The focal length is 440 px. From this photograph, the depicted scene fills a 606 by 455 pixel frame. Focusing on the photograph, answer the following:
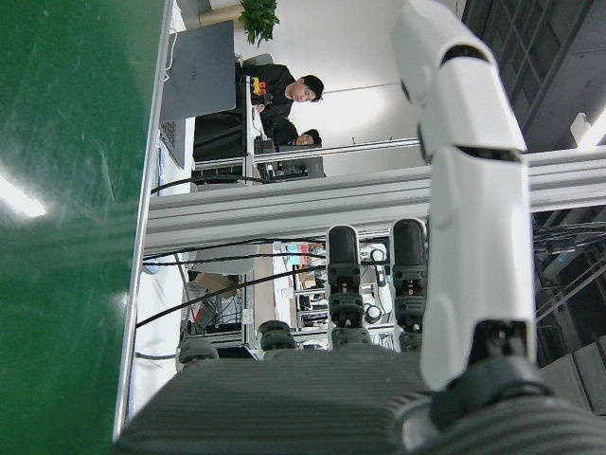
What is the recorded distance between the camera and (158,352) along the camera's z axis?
1027 millimetres

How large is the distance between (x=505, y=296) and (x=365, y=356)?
0.138ft

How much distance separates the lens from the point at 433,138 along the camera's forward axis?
92 millimetres

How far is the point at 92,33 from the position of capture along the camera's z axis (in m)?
0.292

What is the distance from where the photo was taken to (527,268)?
3.12 inches

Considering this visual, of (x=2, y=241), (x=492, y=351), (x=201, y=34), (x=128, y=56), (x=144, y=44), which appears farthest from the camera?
(x=201, y=34)

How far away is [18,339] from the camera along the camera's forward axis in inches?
7.53

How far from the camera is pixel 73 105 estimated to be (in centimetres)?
25.8

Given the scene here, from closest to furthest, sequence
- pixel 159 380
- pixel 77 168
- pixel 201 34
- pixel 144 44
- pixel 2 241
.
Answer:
pixel 2 241
pixel 77 168
pixel 144 44
pixel 159 380
pixel 201 34

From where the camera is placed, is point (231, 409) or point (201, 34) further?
point (201, 34)

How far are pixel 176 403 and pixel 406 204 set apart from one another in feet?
1.382

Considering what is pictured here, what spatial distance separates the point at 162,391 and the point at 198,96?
1.153m

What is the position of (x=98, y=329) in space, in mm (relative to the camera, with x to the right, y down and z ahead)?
(-121, 58, 258)

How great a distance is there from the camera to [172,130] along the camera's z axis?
128.2 cm

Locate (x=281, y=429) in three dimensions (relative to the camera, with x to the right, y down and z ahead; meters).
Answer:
(-0.004, 0.036, 0.079)

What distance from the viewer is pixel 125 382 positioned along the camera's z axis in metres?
0.281

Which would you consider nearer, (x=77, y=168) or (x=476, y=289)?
(x=476, y=289)

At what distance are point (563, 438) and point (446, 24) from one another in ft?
0.282

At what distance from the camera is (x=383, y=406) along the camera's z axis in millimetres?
83

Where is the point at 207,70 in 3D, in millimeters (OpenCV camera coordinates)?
(-258, -427, 1174)

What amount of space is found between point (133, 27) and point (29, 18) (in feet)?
0.505

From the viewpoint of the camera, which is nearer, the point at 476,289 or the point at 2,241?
the point at 476,289

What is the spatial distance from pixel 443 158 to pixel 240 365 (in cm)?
6.5
